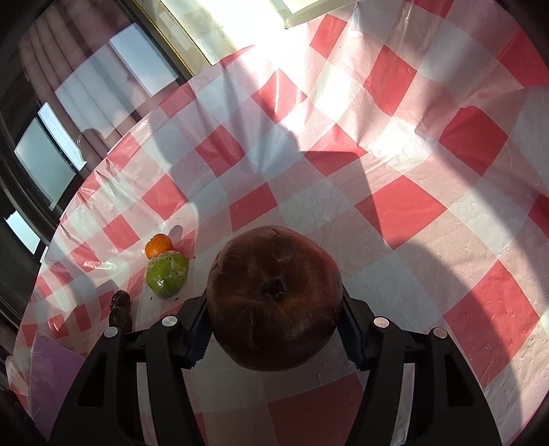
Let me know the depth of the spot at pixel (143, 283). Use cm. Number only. 25.8
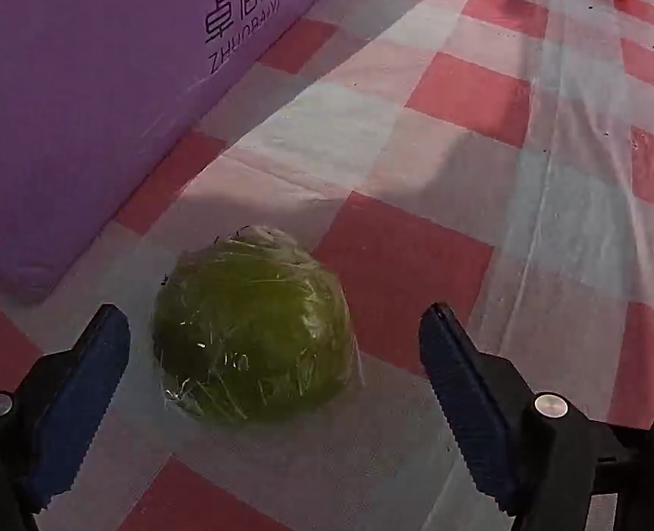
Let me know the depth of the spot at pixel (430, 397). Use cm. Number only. 13.1
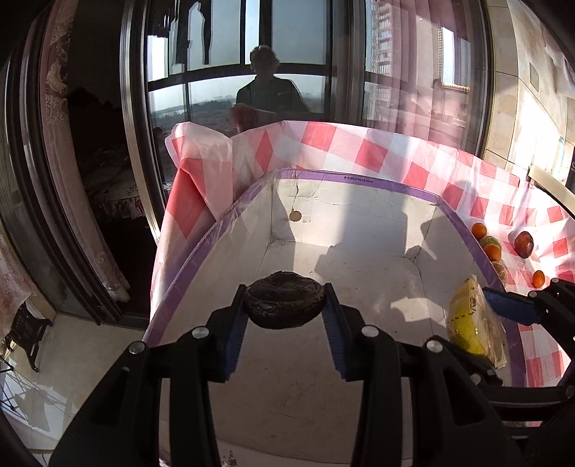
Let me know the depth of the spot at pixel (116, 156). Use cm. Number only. 133.3
